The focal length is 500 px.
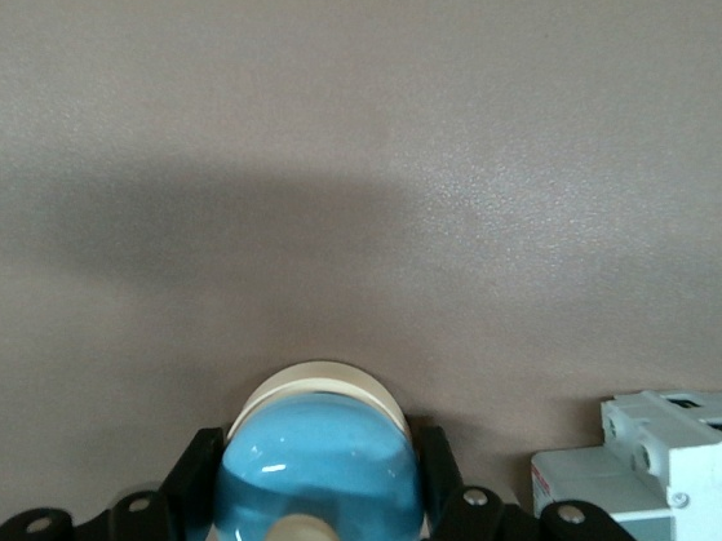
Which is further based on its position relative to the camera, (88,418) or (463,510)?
(88,418)

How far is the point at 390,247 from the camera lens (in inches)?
5.89

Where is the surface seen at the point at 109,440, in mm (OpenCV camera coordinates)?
(-80, 54, 156)

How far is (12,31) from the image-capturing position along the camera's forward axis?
0.141m

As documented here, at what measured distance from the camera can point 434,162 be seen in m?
0.147

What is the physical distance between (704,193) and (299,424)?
13.5 cm

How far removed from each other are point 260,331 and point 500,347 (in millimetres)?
74

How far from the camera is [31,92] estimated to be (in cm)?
14.3

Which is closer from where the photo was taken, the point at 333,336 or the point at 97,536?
the point at 97,536

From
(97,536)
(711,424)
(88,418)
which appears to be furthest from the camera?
(88,418)

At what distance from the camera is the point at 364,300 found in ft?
0.497

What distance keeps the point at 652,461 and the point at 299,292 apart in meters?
0.105

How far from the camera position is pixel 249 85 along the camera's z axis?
144 mm

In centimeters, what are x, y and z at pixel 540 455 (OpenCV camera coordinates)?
(5.6, 5.7, 15.6)

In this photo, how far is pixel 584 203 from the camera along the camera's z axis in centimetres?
14.9

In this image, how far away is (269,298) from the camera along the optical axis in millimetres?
151

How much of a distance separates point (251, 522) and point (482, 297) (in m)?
0.088

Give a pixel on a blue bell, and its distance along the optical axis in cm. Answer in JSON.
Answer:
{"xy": [318, 491], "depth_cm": 12.1}
